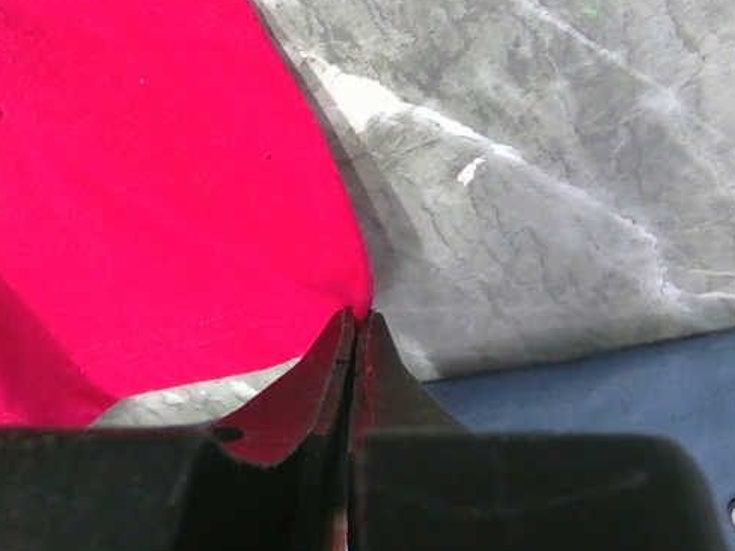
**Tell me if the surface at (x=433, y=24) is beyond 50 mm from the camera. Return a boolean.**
True

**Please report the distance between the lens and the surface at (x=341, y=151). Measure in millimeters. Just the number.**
140

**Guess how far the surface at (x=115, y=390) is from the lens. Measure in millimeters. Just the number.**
199

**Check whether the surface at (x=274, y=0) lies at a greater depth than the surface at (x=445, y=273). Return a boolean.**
False

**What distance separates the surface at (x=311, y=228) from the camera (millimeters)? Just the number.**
152

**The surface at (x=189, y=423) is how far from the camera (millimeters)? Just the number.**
205

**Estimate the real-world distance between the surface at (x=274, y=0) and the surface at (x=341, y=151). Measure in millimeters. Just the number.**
36

